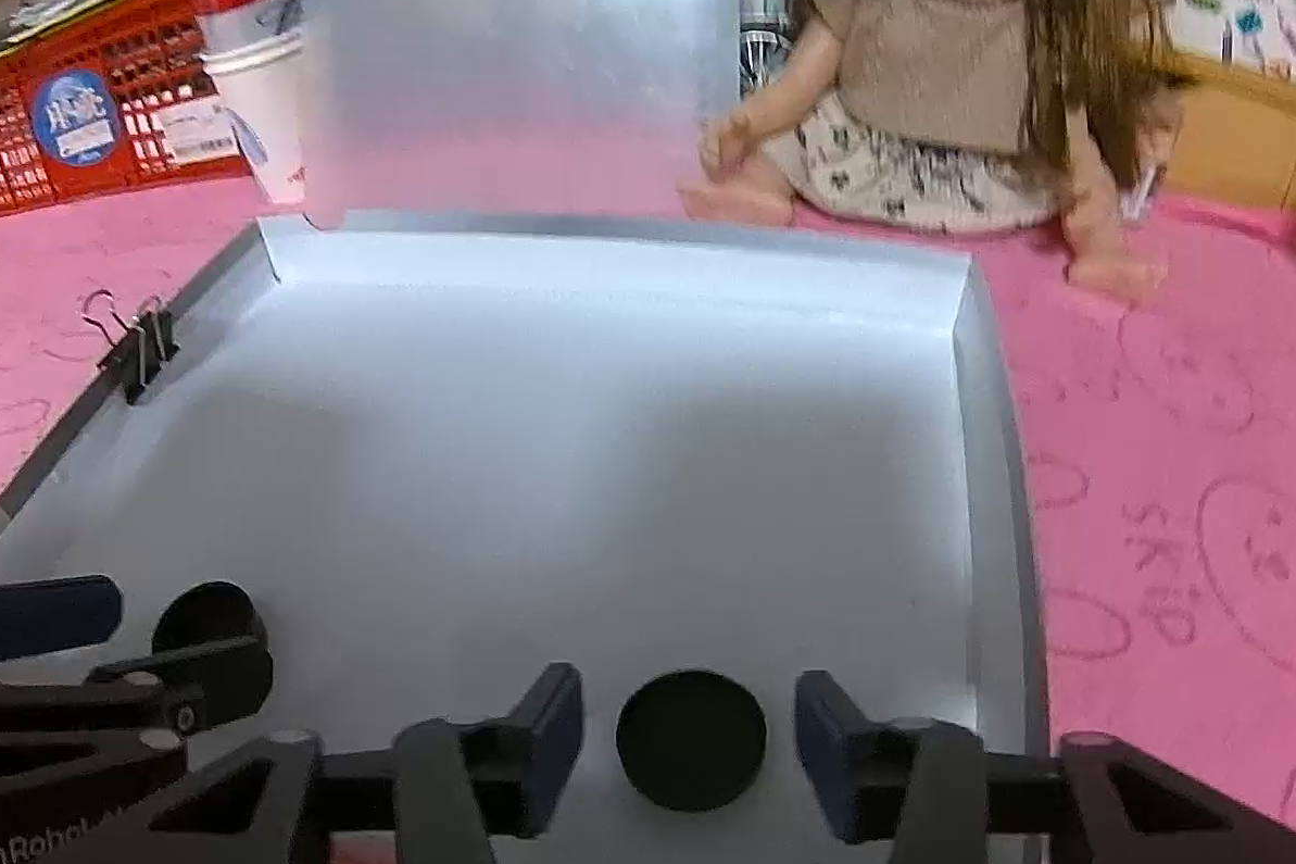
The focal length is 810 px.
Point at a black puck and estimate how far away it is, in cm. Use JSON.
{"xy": [691, 736], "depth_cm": 17.8}
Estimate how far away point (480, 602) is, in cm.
21.0
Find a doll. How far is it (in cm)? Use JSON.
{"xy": [968, 78], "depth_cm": 31.2}
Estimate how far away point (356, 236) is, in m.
0.307
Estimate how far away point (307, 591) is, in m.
0.211
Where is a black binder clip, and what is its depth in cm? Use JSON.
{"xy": [136, 358], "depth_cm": 24.9}
